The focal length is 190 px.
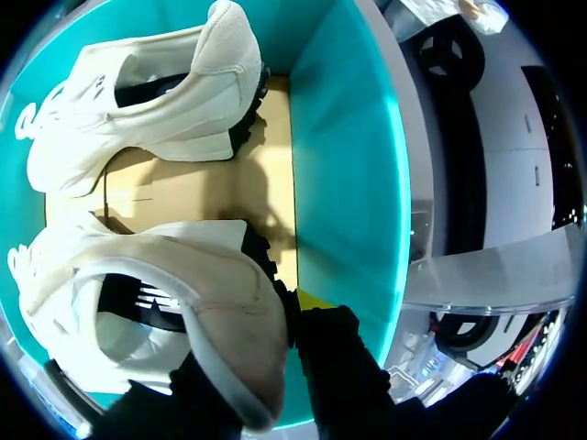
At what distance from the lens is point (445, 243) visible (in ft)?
1.046

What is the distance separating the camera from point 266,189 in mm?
190

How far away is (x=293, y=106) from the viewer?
0.594 ft

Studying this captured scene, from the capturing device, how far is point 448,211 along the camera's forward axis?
0.315 metres

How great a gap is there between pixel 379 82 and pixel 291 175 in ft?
0.444

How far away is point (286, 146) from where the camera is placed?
193 millimetres

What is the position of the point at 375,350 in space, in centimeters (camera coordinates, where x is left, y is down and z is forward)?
(-4.9, 7.3, 8.2)

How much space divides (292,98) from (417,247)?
0.302m

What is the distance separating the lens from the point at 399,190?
73 millimetres

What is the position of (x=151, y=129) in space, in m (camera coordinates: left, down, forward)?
(0.083, -0.055, 0.088)

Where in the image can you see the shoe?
(156,266)

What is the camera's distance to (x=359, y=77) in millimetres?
81

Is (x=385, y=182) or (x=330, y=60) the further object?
(x=330, y=60)

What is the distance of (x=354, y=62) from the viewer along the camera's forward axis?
8.1 centimetres

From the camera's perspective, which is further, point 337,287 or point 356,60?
point 337,287

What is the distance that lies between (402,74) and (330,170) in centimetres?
34.7

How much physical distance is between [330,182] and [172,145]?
0.125m

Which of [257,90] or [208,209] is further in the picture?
[208,209]
